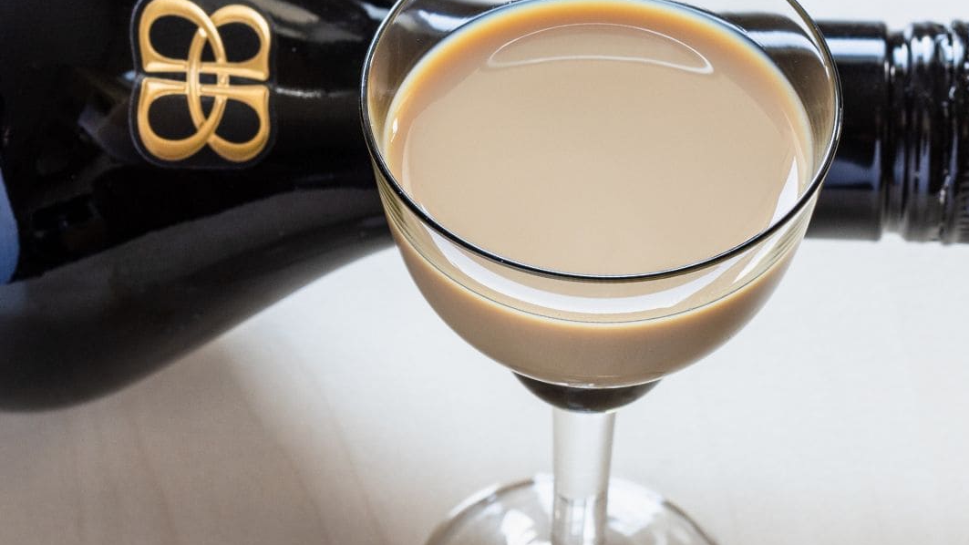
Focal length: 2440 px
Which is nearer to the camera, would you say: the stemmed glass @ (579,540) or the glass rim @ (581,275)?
the glass rim

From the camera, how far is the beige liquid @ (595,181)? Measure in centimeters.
31.9 cm

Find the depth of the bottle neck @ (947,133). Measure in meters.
0.336 m

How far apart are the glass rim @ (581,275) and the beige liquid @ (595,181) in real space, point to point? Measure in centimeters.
3.5 cm

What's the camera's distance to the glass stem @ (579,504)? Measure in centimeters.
35.8 cm

